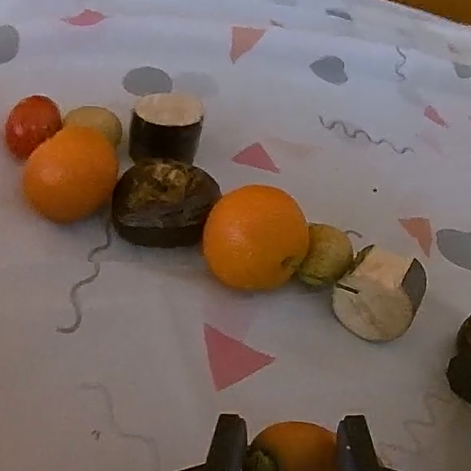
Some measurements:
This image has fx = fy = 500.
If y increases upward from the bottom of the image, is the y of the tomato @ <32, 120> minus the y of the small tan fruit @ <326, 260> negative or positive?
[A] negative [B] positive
[B]
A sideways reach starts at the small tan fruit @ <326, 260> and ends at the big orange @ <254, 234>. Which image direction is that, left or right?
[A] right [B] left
[B]
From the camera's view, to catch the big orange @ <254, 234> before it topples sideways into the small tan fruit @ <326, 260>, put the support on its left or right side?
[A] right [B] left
[A]
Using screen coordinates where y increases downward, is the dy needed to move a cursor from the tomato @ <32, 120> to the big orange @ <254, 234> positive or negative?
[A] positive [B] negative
[A]
